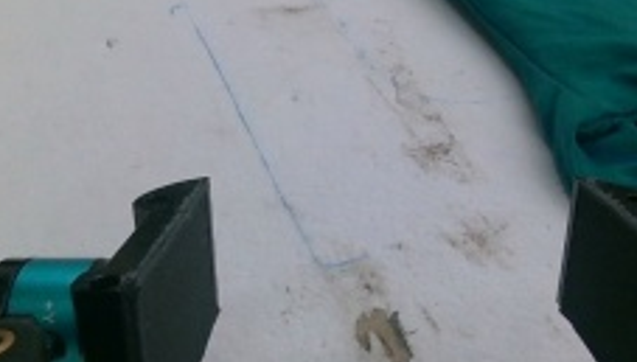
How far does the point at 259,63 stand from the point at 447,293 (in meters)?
0.12

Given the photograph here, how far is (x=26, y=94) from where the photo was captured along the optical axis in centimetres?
20.3

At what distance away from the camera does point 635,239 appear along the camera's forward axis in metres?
0.08

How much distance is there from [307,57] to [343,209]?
0.261 ft

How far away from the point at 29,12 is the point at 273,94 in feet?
0.35

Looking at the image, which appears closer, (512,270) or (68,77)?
(512,270)

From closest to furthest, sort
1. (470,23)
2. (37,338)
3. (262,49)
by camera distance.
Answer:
(37,338), (262,49), (470,23)

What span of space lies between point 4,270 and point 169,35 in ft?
0.55

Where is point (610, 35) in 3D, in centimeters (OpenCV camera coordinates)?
(10.4, -5.2, 21.7)

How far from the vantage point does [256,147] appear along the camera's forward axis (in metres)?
0.19

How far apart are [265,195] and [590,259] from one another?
98mm

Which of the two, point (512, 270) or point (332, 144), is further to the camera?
point (332, 144)

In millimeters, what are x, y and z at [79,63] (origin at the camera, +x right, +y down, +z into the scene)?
(-83, -41, 217)

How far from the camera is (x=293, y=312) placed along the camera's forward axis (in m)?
0.14

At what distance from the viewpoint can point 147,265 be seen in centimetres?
7.6

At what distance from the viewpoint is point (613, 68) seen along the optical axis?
20.1 cm

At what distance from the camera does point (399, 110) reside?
0.679 feet

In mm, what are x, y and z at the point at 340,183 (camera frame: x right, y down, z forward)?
(7, 1, 178)

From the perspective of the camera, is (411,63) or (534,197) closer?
(534,197)

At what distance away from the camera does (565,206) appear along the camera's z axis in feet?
0.58

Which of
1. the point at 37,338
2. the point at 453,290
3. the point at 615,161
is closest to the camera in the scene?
the point at 37,338

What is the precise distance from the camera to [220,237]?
0.16 metres

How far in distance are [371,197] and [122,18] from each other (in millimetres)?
133
